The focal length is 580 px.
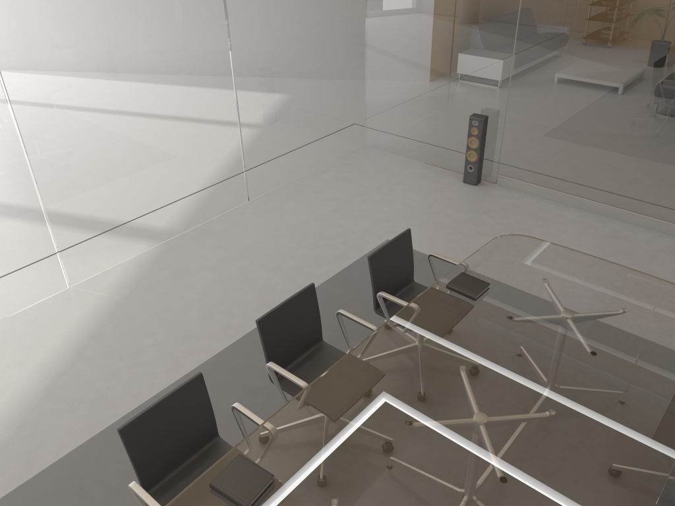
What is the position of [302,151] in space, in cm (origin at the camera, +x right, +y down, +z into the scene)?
(-37, -106, 614)

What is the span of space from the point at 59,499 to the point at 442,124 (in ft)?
15.7

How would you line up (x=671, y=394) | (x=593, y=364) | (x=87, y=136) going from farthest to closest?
(x=87, y=136) → (x=593, y=364) → (x=671, y=394)

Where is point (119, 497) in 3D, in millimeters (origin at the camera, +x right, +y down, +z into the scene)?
(-1112, 1250, 2983)

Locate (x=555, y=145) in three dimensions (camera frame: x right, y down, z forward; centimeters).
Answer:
(201, -99, 539)

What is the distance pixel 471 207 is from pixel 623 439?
344 cm

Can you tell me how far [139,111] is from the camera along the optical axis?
14.9ft

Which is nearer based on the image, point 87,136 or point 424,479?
point 424,479

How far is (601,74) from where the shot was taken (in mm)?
4871

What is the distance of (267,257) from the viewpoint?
16.1ft

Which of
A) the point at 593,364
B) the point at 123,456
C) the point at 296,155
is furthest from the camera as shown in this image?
the point at 296,155

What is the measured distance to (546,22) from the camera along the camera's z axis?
4985 millimetres

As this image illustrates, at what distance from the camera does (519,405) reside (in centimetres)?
250

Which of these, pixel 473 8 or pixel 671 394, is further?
pixel 473 8

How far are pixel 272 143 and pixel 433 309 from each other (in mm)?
3236

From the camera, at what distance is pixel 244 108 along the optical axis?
535 centimetres

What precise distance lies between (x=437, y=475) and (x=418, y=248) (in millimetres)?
2916

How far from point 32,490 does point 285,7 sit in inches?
169

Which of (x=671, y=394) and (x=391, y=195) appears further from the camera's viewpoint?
(x=391, y=195)

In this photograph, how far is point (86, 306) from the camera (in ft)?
14.4

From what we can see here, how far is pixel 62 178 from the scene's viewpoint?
425 centimetres

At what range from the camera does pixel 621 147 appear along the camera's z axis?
5012 mm

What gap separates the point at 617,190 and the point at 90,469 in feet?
15.3
